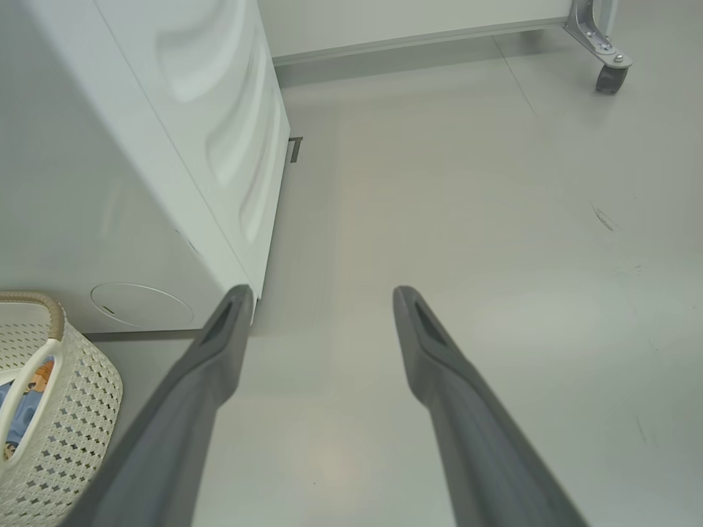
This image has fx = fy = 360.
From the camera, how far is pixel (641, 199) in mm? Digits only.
541
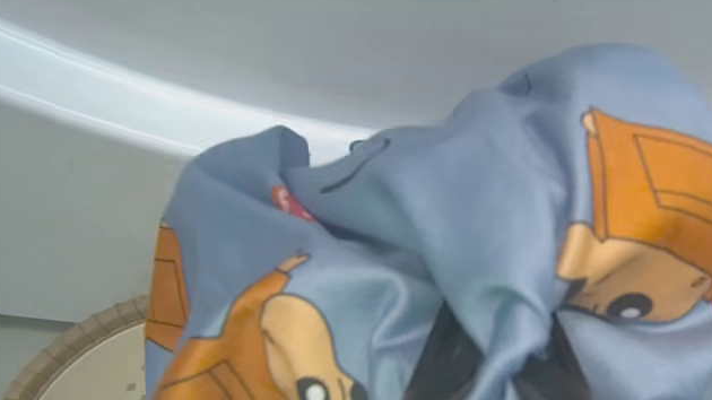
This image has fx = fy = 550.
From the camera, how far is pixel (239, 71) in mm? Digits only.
198
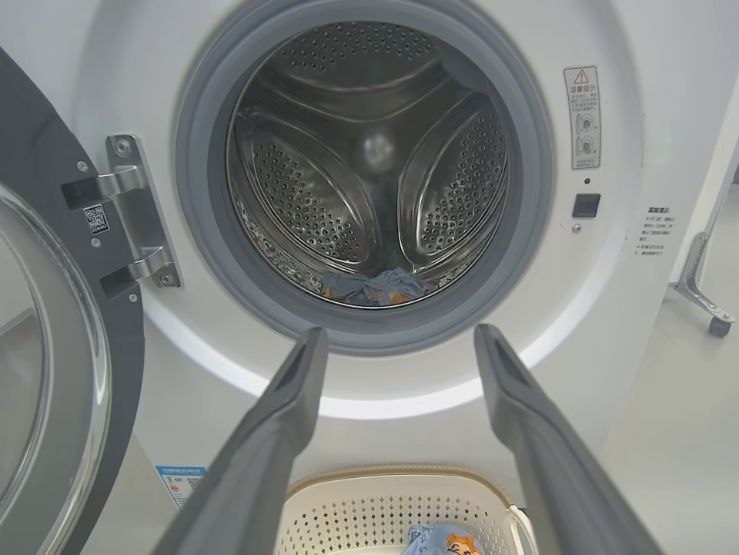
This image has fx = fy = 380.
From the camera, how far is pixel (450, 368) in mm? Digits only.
404
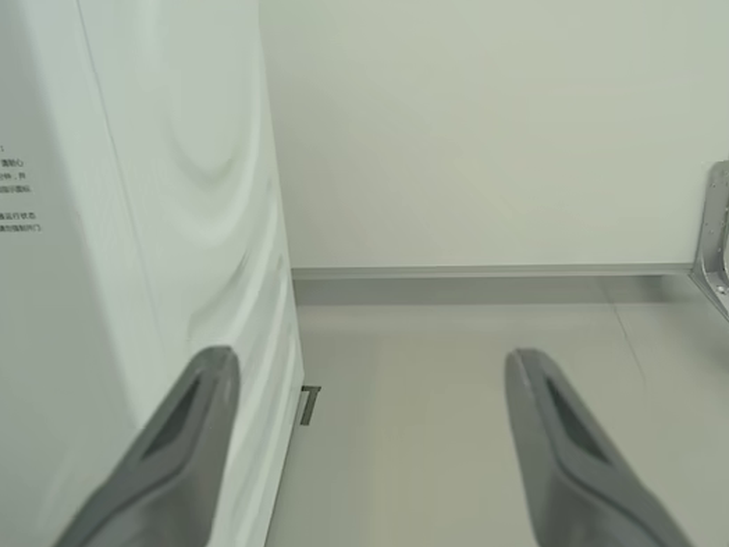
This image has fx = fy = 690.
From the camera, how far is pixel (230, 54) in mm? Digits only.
588
